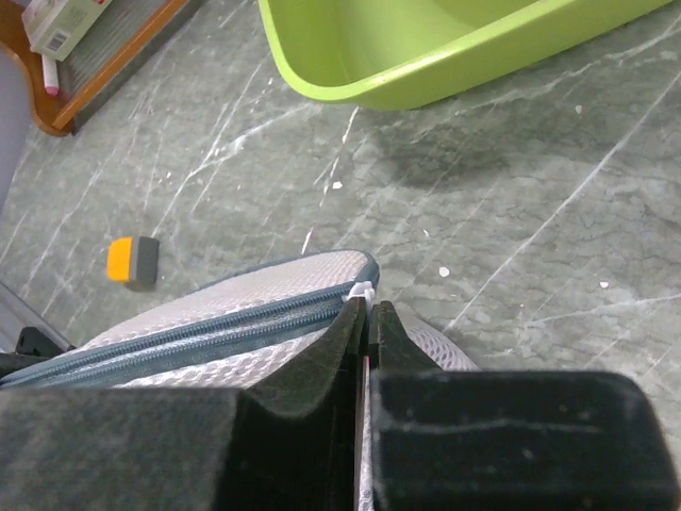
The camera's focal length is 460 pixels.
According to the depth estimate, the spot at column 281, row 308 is 15.0 centimetres from the camera.
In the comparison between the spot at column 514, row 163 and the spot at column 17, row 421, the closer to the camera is the spot at column 17, row 421.
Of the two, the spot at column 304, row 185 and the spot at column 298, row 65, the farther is the spot at column 304, row 185.
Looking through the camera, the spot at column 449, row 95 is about 30.4 centimetres away.
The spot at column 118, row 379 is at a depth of 15.0 centimetres.
